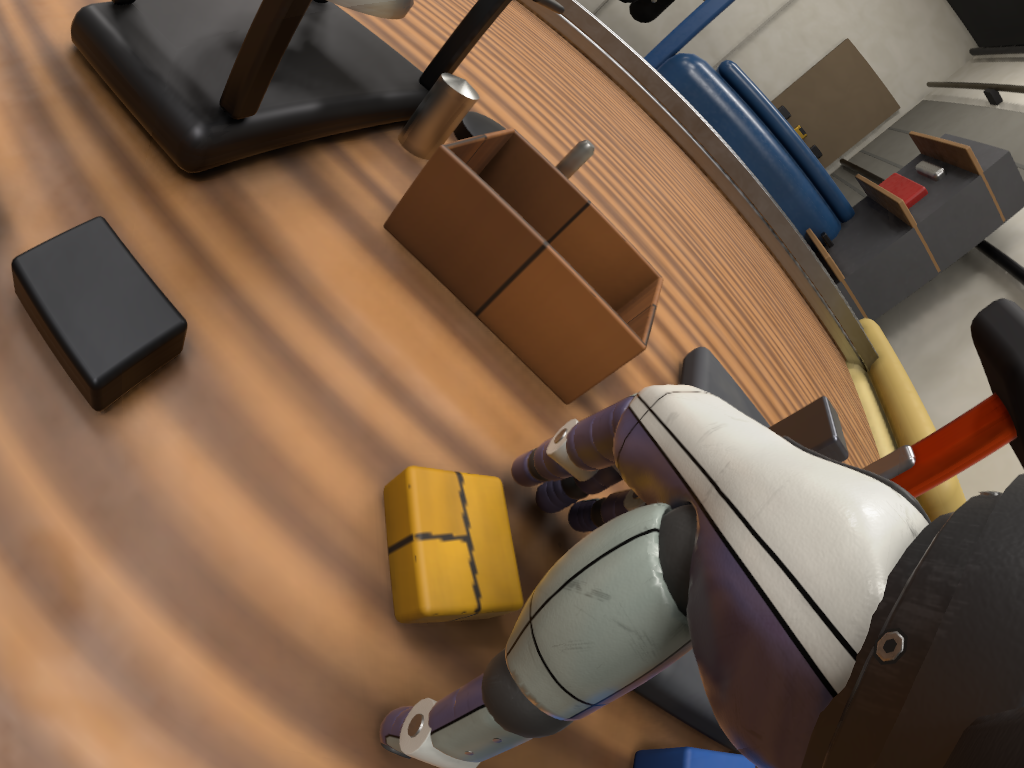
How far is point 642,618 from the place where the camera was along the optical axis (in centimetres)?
7.3

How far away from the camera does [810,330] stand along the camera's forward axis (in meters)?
1.148

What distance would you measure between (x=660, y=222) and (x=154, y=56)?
594mm

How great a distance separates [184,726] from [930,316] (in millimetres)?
3342

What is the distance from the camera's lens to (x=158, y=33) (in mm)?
166

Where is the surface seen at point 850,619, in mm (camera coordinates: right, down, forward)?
(39, 27, 43)

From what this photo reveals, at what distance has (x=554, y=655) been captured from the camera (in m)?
0.079

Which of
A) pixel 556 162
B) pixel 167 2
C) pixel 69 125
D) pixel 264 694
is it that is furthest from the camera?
pixel 556 162

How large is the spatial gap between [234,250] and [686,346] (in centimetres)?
37.4

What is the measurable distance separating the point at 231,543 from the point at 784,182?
339.2 centimetres

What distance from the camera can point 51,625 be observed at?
0.078 metres

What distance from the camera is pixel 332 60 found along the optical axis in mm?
255

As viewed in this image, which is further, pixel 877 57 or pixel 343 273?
pixel 877 57

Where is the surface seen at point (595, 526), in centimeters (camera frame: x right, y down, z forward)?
(3.5, 5.9, 19.8)

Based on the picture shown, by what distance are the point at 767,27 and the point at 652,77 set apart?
5542 mm

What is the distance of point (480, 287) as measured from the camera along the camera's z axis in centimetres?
24.5

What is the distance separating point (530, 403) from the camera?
24.8 centimetres

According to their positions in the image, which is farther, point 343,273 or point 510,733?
point 343,273

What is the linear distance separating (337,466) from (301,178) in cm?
15.5

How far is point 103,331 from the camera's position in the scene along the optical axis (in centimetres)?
11.1

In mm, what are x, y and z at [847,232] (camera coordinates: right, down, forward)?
(2176, -983, 2606)

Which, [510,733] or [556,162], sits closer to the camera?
[510,733]

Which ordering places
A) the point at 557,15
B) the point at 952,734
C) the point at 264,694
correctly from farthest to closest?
the point at 557,15 > the point at 264,694 > the point at 952,734
